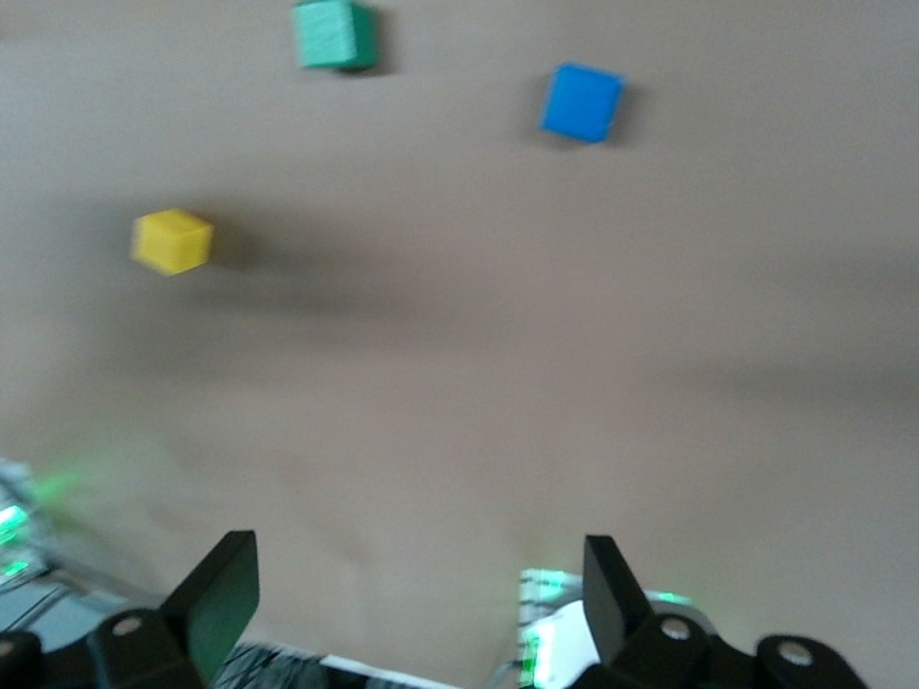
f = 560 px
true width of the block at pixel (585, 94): 5.3 centimeters
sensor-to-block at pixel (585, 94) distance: 42.9 centimeters
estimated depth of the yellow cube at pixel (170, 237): 58.6 centimeters
